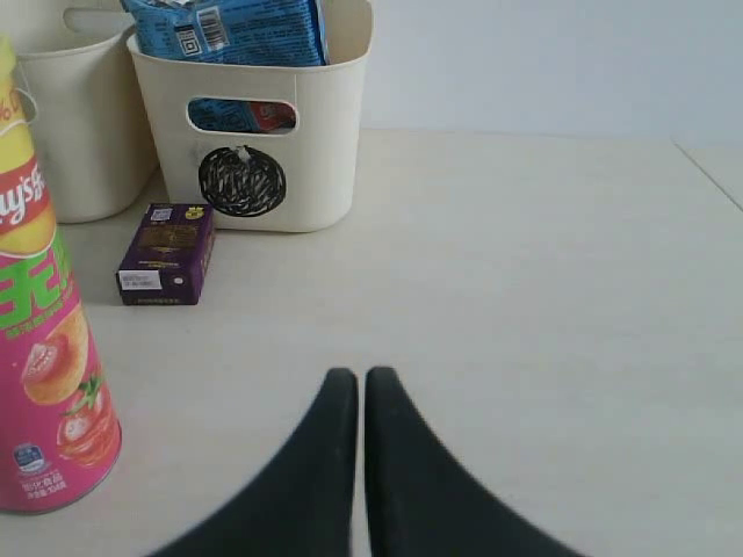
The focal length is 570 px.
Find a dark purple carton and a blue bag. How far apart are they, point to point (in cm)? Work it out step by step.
Dark purple carton: at (168, 254), depth ~ 39.7 cm
Blue bag: at (226, 28), depth ~ 41.7 cm
Gap in the image plane ~ 16.8 cm
Depth gap = 41.7 - 39.7 = 2.0 cm
Distance = sqrt(gap in the image plane**2 + depth gap**2) = sqrt(16.8**2 + 2.0**2) = 16.9 cm
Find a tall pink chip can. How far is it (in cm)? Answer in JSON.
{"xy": [41, 349], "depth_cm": 22.7}
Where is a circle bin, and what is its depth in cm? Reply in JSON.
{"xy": [338, 139], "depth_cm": 43.3}
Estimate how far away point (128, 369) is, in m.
0.35
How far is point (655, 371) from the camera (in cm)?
36.3
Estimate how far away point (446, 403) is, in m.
0.34
